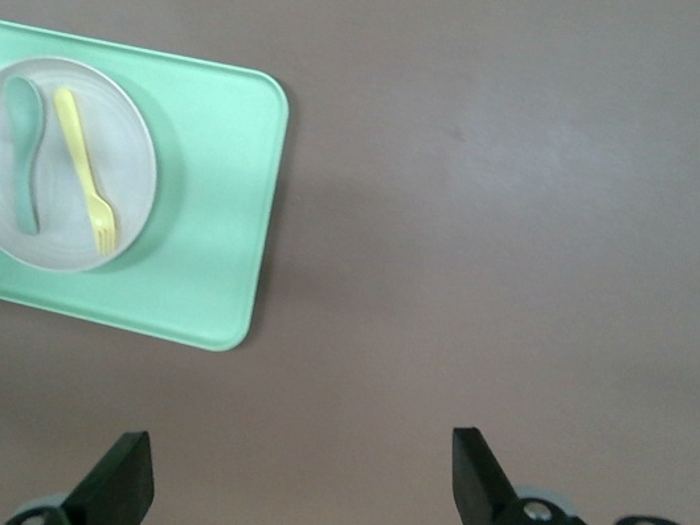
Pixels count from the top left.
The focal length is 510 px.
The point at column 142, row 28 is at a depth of 17.8 inches.
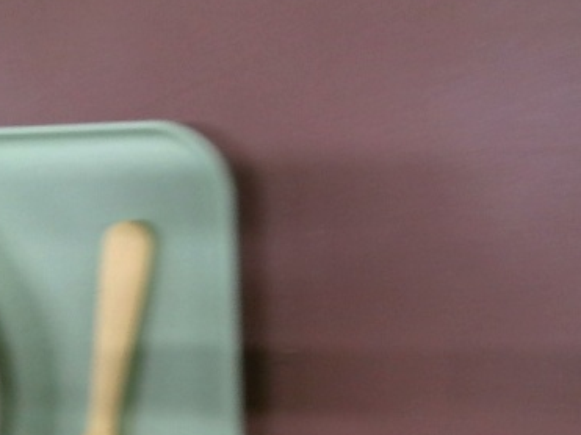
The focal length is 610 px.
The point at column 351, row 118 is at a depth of 10.0 inches.
